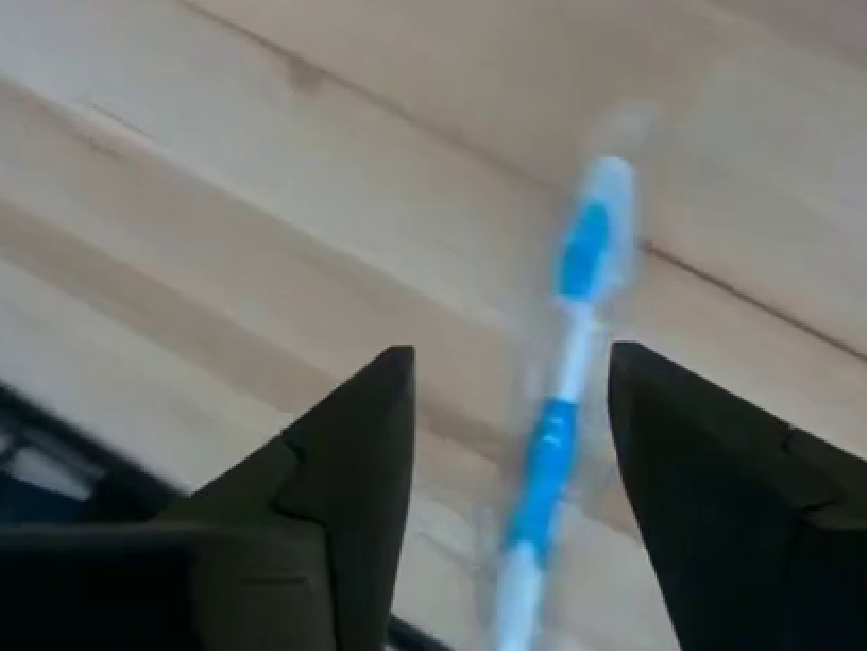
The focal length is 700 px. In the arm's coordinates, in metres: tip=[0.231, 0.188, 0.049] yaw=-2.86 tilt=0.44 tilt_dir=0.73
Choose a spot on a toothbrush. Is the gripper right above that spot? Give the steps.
Toothbrush: at (593, 271)
Where the gripper would land: (590, 258)
Error right in the image ≈ 0.001 m
Error up in the image ≈ -0.002 m
Image right, in the arm's axes = (cos(yaw), sin(yaw)) = (cos(-2.86), sin(-2.86)) = (-0.961, -0.278)
Image up, in the arm's axes = (-sin(yaw), cos(yaw)) = (0.278, -0.961)
Move = error right × image right + error up × image up = 0.001 × (-0.961, -0.278) + (-0.002) × (0.278, -0.961) = (-0.002, 0.002) m
Goal = tip + move = (0.231, 0.188) + (-0.002, 0.002) = (0.229, 0.190) m
Distance to move = √((-0.002)² + 0.002²) = 0.003 m
Lined up (within 0.02 m)? 0.003 < 0.02, so yes
